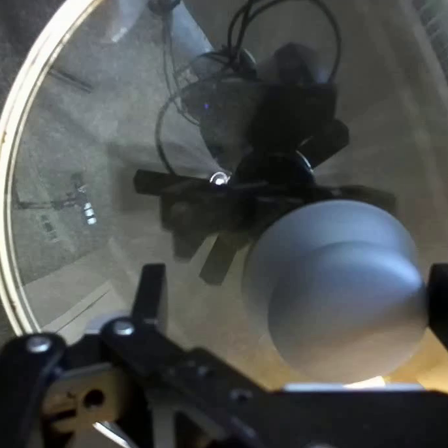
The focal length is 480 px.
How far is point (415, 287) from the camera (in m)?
0.151
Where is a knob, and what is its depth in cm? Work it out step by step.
Position in the image: (347, 313)
Opposite edges: (255, 313), (419, 270)
Span in the image = √((419 − 255)² + (313 − 270)²) = 170 px
Actual span ≈ 5.5 cm
Distance = focal length × actual span / span in the image = 480 × 5.5 / 170 = 15.5 cm
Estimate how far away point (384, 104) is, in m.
0.191
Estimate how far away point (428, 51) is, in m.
0.183
